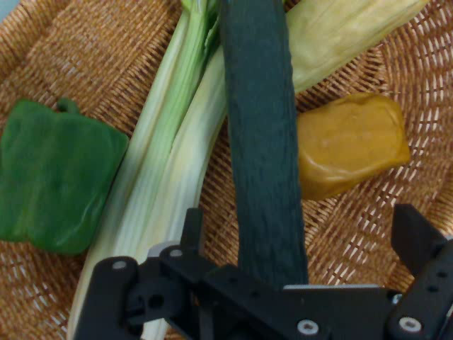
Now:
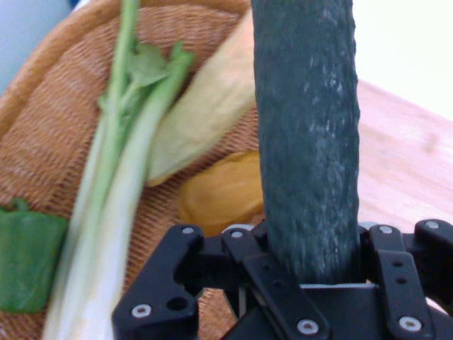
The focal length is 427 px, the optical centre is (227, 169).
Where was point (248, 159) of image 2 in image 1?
[375, 104]
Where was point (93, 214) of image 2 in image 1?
[161, 140]
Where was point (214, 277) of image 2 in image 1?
moved
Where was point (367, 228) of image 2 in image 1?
out of view
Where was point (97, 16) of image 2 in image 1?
out of view
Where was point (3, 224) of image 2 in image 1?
[49, 129]
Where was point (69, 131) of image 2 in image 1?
[136, 28]
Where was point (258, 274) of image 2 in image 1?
on the gripper
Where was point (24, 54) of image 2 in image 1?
out of view
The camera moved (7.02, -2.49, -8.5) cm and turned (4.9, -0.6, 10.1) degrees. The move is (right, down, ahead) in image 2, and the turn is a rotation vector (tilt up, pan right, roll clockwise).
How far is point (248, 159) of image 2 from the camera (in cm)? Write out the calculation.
In image 1: (375, 104)
Lens distortion: small
With the camera's turn undone = (375, 104) rotated by (-4.9, 0.6, -10.1) degrees = (368, 116)
Parallax in x = 368 - 248 = 120 px
Pixels from centre = 368 - 227 = 141 px
Depth = (focal length * move right - pixels from centre * move ahead) / parallax = (427 * 7.02 - 141 * (-8.5)) / 120 = (2997.54 - (-1198.5)) / 120 = 4196.04 / 120 = 35.0 cm
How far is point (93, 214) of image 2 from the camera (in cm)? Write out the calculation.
In image 1: (161, 140)
Lens distortion: small
With the camera's turn undone = (161, 140) rotated by (-4.9, 0.6, -10.1) degrees = (165, 188)
Parallax in x = 165 - 93 = 72 px
Pixels from centre = 165 - 227 = -62 px
Depth = (focal length * move right - pixels from centre * move ahead) / parallax = (427 * 7.02 - (-62) * (-8.5)) / 72 = (2997.54 - 527) / 72 = 2470.54 / 72 = 34.3 cm
